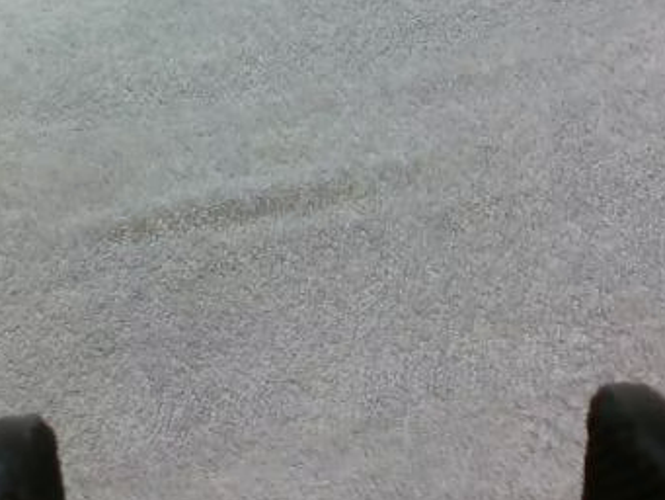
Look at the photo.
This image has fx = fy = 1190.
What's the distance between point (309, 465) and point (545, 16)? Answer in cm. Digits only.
19.9

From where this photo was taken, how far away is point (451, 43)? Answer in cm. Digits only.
43.0

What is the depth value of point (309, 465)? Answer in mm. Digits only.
318

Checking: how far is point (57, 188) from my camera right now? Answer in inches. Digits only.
16.2

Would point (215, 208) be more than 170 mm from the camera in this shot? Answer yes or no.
yes

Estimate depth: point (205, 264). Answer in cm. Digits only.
37.4

